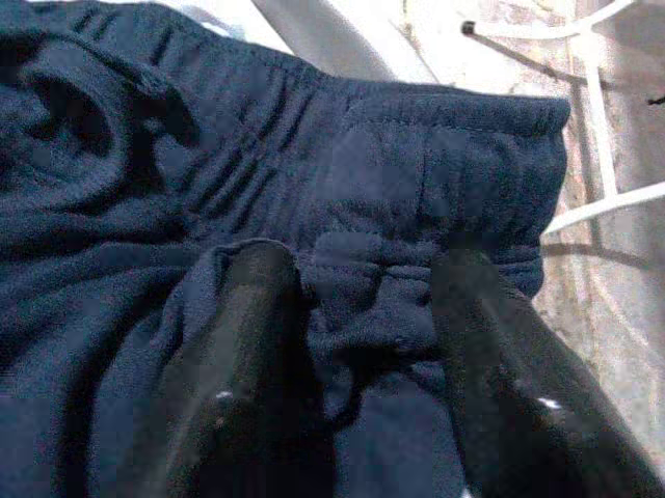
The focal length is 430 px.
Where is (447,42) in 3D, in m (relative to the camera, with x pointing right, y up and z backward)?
(0.246, 0.462, -0.929)

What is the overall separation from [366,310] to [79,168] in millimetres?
81

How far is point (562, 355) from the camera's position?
6.1 cm

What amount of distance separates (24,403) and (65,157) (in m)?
0.063

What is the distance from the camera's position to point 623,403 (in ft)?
2.453

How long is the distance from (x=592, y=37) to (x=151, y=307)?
38.78 inches

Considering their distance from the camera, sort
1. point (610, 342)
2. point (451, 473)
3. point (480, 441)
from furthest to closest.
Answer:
point (610, 342) → point (451, 473) → point (480, 441)

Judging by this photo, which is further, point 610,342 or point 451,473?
point 610,342

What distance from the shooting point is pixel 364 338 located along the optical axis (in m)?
0.091

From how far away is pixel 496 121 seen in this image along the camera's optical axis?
0.315 feet

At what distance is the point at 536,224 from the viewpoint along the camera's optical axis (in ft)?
0.336

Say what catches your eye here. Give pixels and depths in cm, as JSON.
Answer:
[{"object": "navy fabric", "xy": [344, 156], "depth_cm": 10.0}]

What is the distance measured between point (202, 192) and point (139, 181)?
0.016m

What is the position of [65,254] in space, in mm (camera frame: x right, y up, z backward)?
(-63, -1, -98)

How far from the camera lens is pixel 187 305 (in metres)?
0.087

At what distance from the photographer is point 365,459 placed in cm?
8.9

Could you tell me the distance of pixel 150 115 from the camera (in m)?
0.111

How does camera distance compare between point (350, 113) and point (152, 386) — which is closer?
point (152, 386)
